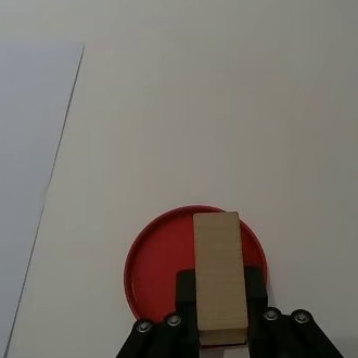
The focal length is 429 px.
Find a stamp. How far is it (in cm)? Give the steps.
Position in the image: (217, 276)
Edges: (215, 213), (224, 344)
Apparent span = √((224 - 215)² + (344 - 213)²) = 131 px
Physical span ≈ 4.8 cm
Depth = focal length · physical span / apparent span = 429 · 4.8 / 131 = 15.7 cm
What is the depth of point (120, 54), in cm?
26.1
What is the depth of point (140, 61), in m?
0.258
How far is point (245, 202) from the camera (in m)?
0.214
